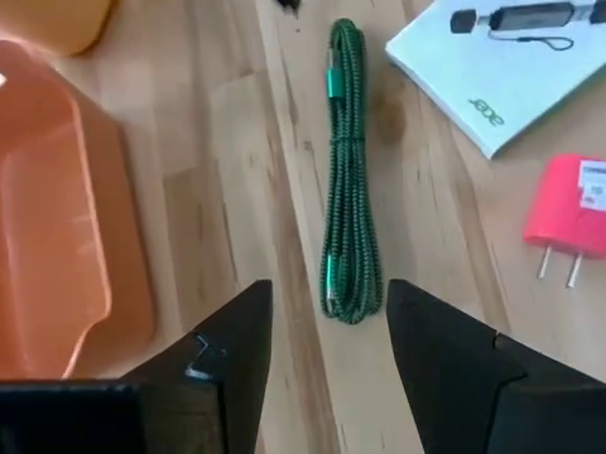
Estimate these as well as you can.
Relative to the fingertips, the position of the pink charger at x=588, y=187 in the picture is higher.
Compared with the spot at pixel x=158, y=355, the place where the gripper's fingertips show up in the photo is higher.
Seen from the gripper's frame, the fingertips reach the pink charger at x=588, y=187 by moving 0.110 meters right, 0.015 meters up and 0.069 meters forward.
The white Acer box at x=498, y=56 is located 0.168 meters from the end effector's fingertips.
